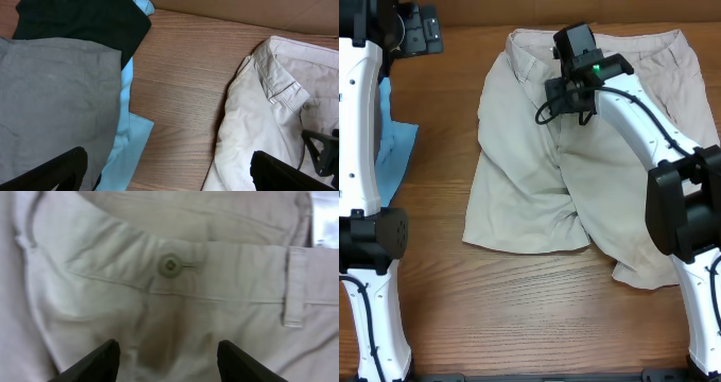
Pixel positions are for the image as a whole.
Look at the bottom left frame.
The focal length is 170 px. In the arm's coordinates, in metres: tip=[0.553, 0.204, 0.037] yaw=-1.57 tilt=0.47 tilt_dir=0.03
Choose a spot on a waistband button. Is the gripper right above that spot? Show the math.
Waistband button: at (169, 265)
Where the gripper would land: (168, 337)
Gap right in the picture ≈ 0.000 m
Gap up in the picture ≈ 0.050 m
Picture right, in the arm's axes = (cos(yaw), sin(yaw)) = (cos(-1.57), sin(-1.57)) = (0.001, -1.000)
Picture up, in the arm's axes = (-sin(yaw), cos(yaw)) = (1.000, 0.001)
Move = gap right * picture right + gap up * picture up = 0.000 * (0.001, -1.000) + 0.050 * (1.000, 0.001) = (0.050, 0.000) m
Goal = tip + move = (0.553, 0.204) + (0.050, 0.000) = (0.603, 0.204) m
Length of the move = sqrt(0.050^2 + 0.000^2) = 0.050 m
Lined up (within 0.02 m)? 0.050 >= 0.02, so no
